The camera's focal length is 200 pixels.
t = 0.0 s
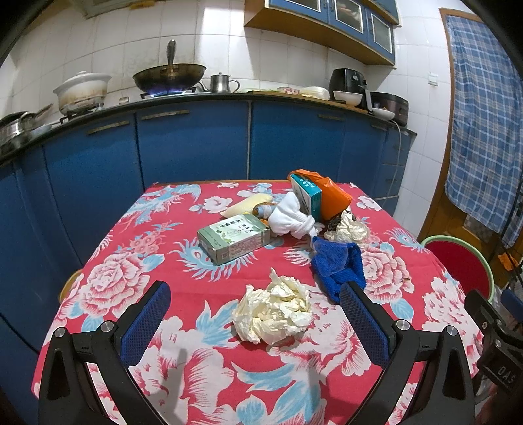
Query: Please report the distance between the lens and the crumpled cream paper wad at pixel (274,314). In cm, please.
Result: 15.0
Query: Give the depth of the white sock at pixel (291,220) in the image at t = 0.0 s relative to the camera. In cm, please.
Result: 26.8
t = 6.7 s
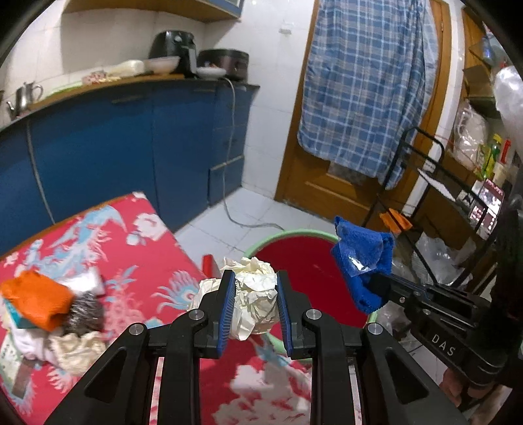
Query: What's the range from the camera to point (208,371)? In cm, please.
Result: 15.6
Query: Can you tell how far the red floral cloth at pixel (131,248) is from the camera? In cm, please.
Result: 26.0
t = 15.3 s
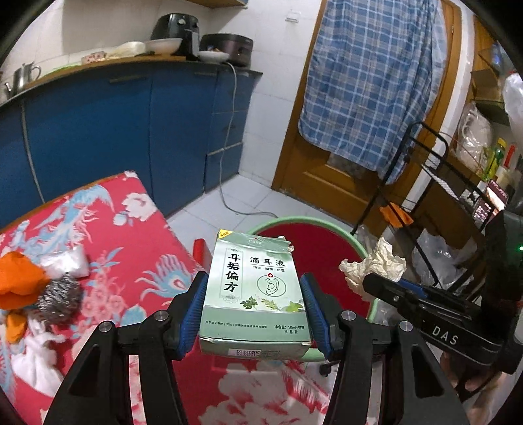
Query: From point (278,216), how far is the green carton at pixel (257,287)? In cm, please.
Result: 114.3
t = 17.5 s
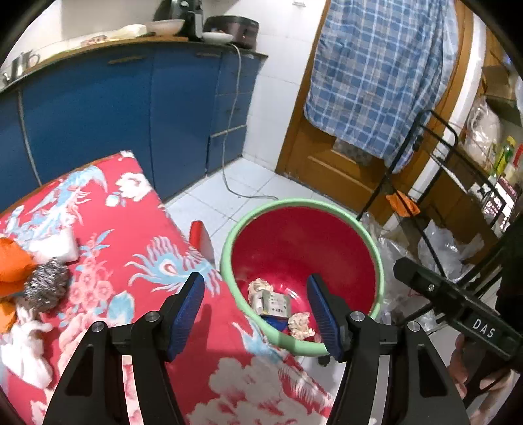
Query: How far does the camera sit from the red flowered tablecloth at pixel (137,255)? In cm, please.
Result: 18.4
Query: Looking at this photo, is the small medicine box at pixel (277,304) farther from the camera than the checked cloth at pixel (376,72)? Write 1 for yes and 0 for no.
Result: 0
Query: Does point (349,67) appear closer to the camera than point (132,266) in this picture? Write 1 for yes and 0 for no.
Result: 0
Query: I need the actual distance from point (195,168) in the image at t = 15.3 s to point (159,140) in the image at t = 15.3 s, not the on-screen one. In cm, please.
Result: 32.9
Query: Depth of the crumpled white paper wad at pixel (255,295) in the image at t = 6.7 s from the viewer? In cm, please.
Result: 10.8
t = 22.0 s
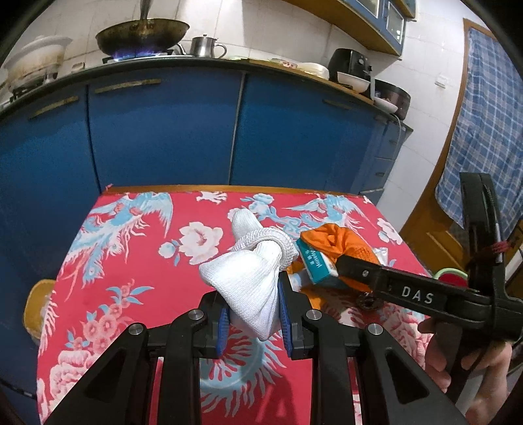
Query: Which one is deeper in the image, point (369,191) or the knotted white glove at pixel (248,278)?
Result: point (369,191)
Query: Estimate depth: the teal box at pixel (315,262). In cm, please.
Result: 17.6
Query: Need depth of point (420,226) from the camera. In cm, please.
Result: 108.9
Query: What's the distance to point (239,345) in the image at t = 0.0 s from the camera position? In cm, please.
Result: 15.8
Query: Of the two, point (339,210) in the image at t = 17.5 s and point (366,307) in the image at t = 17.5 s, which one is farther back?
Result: point (339,210) in the image at t = 17.5 s
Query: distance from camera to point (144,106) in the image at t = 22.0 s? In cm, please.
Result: 34.3
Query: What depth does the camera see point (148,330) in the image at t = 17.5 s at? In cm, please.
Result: 6.3
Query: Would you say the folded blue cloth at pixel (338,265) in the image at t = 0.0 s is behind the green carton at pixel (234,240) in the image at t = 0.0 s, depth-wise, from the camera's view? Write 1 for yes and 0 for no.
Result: 0
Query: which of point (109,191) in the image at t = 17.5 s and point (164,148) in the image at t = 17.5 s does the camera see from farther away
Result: point (164,148) in the image at t = 17.5 s
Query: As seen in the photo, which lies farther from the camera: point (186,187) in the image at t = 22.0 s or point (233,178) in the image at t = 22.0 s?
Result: point (233,178) in the image at t = 22.0 s
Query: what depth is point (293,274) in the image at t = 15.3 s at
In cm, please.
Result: 12.4
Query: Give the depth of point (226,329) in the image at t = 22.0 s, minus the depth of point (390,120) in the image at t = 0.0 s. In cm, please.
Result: -81.2
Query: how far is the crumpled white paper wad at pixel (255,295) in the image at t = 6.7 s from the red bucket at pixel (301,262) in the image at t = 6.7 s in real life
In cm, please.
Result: 33.2
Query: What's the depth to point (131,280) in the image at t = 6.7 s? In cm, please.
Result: 22.0
